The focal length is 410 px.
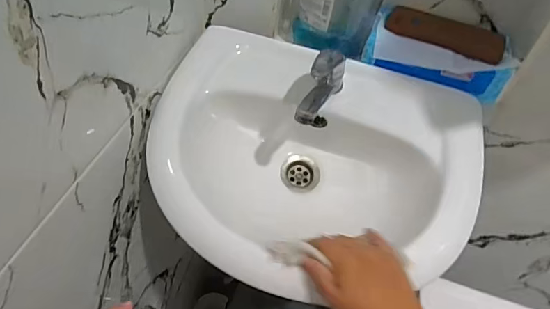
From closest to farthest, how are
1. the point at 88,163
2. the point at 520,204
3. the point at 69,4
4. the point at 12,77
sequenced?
1. the point at 12,77
2. the point at 69,4
3. the point at 88,163
4. the point at 520,204

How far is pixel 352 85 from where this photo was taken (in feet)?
1.912

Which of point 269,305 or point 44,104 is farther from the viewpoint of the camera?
point 269,305

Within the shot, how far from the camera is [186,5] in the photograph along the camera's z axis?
0.570m

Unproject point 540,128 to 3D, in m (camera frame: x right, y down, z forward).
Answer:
(0.373, -0.038, 0.610)

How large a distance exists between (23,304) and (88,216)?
0.373 feet

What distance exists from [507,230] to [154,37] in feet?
2.306

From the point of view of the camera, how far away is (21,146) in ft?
1.124

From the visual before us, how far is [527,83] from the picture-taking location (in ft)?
1.839

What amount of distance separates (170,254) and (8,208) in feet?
1.740

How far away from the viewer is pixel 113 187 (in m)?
0.524

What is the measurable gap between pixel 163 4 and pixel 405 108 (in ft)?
1.141

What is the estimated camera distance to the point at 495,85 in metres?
0.561

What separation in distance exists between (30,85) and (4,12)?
0.219 feet

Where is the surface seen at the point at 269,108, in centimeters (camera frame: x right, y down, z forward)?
(-1.0, -7.3, 64.6)

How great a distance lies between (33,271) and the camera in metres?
0.411

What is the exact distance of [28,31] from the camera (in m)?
0.306

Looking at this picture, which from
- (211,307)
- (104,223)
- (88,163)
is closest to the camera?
(88,163)

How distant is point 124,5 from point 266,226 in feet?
1.166

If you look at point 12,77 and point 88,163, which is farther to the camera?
point 88,163

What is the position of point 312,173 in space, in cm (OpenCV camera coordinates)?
(5.7, 2.9, 65.0)

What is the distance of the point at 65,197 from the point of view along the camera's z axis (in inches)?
16.84

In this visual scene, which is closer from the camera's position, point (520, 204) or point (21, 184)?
point (21, 184)
